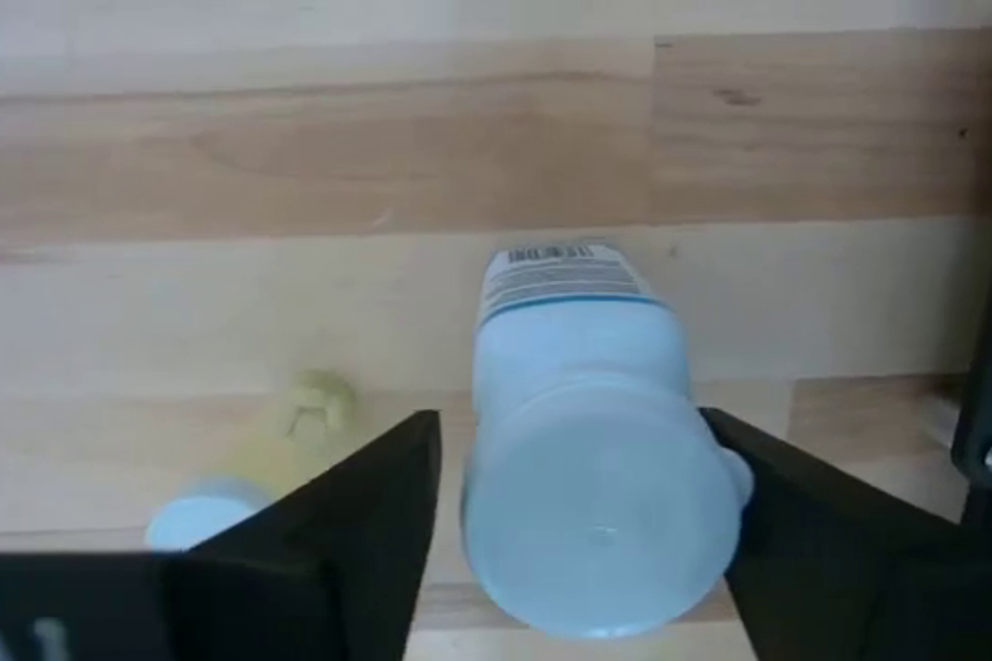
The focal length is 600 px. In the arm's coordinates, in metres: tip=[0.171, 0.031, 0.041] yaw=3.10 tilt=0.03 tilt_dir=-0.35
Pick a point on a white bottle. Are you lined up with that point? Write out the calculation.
White bottle: pixel (583, 441)
Spot straight below the gripper: (570, 434)
Offset right in the image ≈ -0.002 m
Offset up in the image ≈ 0.018 m
Image right, in the arm's axes = (cos(yaw), sin(yaw)) = (cos(3.10), sin(3.10)) = (-0.999, 0.042)
Image up, in the arm's axes = (-sin(yaw), cos(yaw)) = (-0.042, -0.999)
Move = offset right × image right + offset up × image up = -0.002 × (-0.999, 0.042) + 0.018 × (-0.042, -0.999) = (0.001, -0.018) m
Goal = tip + move = (0.171, 0.031) + (0.001, -0.018) = (0.172, 0.013) m
Distance to move = √(0.001² + (-0.018)²) = 0.018 m
Lined up (within 0.02 m)? 0.018 < 0.02, so yes
